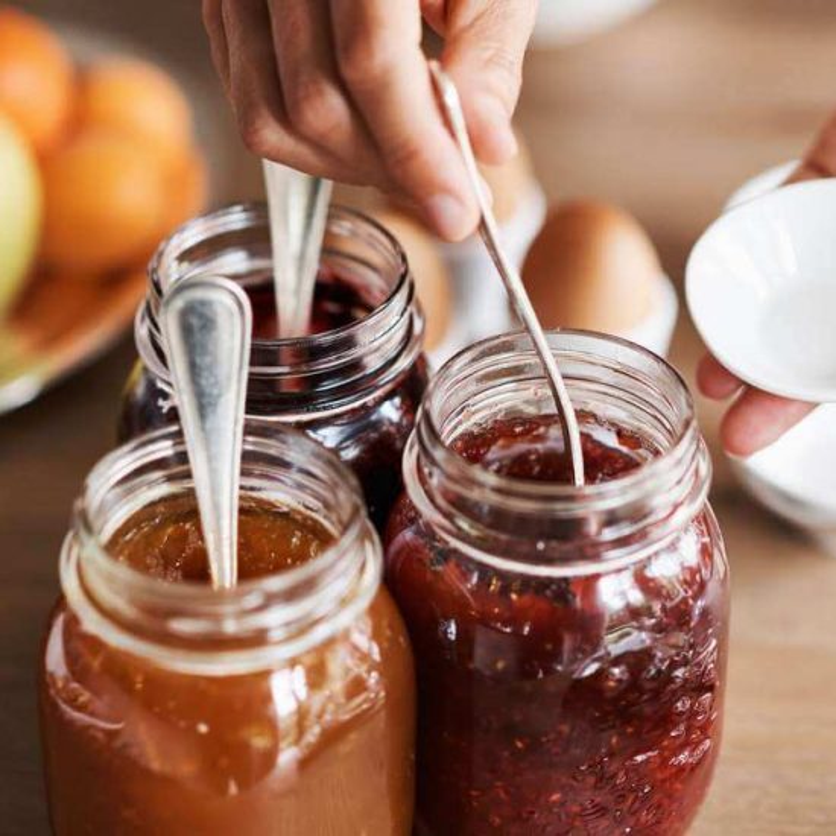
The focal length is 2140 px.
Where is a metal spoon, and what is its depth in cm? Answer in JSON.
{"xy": [509, 271], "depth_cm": 51.4}
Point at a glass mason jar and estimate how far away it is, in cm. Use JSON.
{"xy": [312, 368], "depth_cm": 56.1}
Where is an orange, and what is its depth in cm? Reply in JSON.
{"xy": [102, 202], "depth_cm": 76.5}
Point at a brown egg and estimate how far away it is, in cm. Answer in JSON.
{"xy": [423, 272], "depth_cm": 73.6}
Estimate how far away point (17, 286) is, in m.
0.774
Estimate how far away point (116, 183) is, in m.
0.766
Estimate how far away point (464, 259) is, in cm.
76.1
